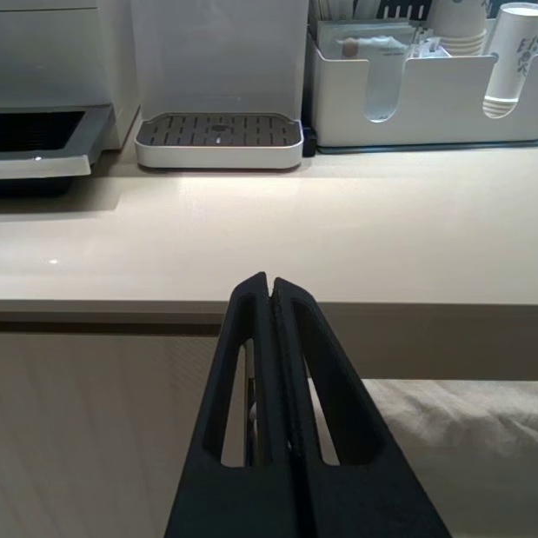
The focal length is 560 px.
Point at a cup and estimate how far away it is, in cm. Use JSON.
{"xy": [508, 79], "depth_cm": 62.2}
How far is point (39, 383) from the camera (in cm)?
53.2
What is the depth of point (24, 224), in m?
0.56
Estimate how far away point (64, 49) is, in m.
0.58
